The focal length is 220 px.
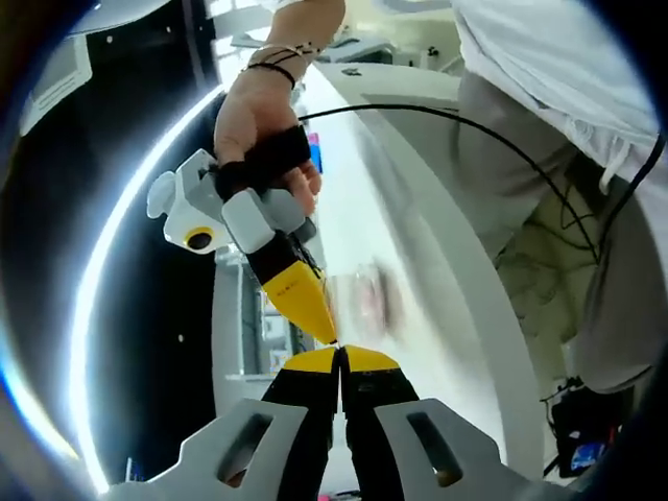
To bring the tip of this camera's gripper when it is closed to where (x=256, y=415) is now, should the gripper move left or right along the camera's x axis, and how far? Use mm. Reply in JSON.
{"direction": "left", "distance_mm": 21}

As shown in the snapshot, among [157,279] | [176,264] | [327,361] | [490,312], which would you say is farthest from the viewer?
[176,264]

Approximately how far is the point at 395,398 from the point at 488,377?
2.97 inches

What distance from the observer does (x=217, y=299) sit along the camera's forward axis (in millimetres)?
2926

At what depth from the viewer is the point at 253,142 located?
0.453 feet

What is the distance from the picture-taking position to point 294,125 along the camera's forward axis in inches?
5.98

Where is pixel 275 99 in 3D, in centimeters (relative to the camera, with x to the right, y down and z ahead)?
(-4.9, -11.6, 13.8)

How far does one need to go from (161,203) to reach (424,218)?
0.195 m

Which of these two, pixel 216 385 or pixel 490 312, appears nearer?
pixel 490 312

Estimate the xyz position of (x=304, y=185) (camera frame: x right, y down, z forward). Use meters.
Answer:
(-0.026, -0.049, 0.163)

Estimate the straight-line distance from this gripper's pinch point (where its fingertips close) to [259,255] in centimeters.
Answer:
6.3

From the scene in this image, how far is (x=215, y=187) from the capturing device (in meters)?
0.122

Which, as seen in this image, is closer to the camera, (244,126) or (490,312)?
(490,312)

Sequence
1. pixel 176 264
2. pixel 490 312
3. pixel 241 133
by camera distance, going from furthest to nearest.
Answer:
pixel 176 264, pixel 241 133, pixel 490 312

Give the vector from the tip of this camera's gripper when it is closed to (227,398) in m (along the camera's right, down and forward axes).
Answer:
(-1.443, 1.882, 2.011)

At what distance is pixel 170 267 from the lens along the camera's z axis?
2.257m

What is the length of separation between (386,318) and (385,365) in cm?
15.1

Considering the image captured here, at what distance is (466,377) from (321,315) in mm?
101

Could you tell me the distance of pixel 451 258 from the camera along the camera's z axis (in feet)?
0.431

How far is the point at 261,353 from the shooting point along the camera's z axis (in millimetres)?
2256

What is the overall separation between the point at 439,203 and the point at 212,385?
10.953 ft

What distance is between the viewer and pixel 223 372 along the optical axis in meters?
2.344

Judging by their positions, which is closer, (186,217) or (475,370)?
(475,370)

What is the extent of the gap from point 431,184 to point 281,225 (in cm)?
12.4

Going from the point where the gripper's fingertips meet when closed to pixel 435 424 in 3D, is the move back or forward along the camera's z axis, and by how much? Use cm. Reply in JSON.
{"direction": "back", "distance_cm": 8.1}

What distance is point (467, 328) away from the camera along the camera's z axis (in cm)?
11.1

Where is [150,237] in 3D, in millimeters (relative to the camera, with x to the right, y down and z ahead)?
(-2265, -150, 1964)
